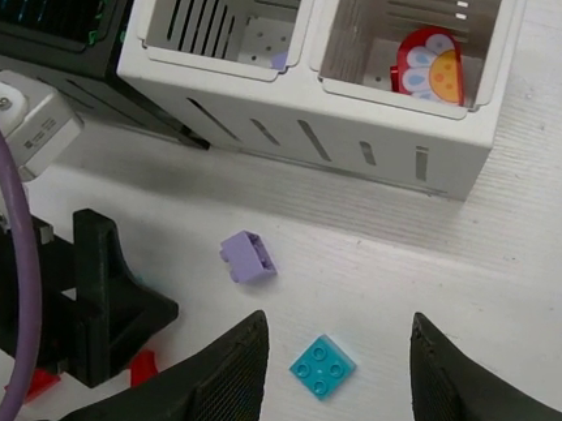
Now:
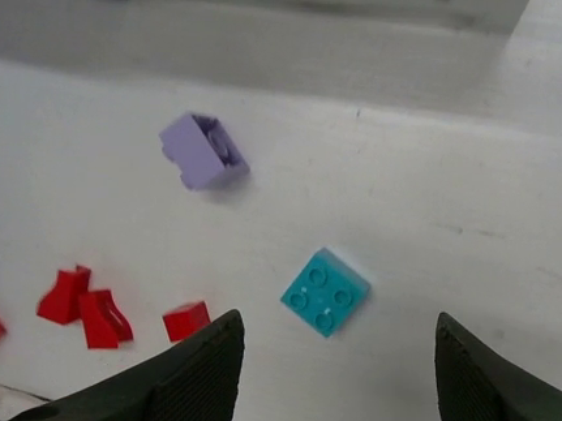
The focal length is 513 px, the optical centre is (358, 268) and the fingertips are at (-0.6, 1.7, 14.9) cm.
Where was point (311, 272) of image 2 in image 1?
[315, 349]
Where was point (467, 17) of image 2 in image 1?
[436, 190]
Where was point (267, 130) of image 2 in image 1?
[293, 248]
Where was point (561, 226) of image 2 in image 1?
[494, 332]
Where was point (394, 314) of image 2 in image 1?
[371, 388]
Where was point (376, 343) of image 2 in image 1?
[356, 410]
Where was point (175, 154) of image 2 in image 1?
[229, 257]
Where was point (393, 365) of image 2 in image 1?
out of view
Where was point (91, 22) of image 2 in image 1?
[179, 162]
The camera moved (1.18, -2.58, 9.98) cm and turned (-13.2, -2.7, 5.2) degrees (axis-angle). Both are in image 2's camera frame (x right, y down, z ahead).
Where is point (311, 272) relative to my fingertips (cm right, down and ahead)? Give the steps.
Same point in image 1: (315, 349)
Lens distortion: small
With the camera's turn undone = (315, 349) rotated by (13.2, 2.7, -5.2) degrees = (342, 233)
Disparity in y = 233 - 272 = -39 px
Pixels from centre = 233 - 268 = -35 px
Depth = (focal length × move down - pixels from centre × move ahead) / disparity = (513 × (-2.58) - (-35) × 9.98) / (-39) = (-1323.54 - (-349.3)) / (-39) = -974.24 / (-39) = 25.0 cm
Right of the camera = (x - centre x) × depth / focal length = (311 - 358) × 25.0 / 513 = -2.3 cm
Down from the camera = (y - centre y) × depth / focal length = (272 - 268) × 25.0 / 513 = 0.2 cm
From the fingertips = (right, down, depth) - fingertips = (-2.3, 0.2, 25.0) - (-0.6, 1.7, 14.9) = (-1.7, -1.5, 10.1) cm
Between the fingers? no
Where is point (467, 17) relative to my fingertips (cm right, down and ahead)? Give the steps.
Same point in image 1: (436, 190)
Lens distortion: small, but the shift is too small to rely on once the turn is undone
Depth ≈ 22.2 cm
Right of the camera = (x - centre x) × depth / focal length = (467 - 358) × 22.2 / 513 = 4.7 cm
Down from the camera = (y - centre y) × depth / focal length = (17 - 268) × 22.2 / 513 = -10.9 cm
From the fingertips = (right, down, depth) - fingertips = (4.7, -10.9, 22.2) - (-0.6, 1.7, 14.9) = (5.3, -12.6, 7.3) cm
Between the fingers? no
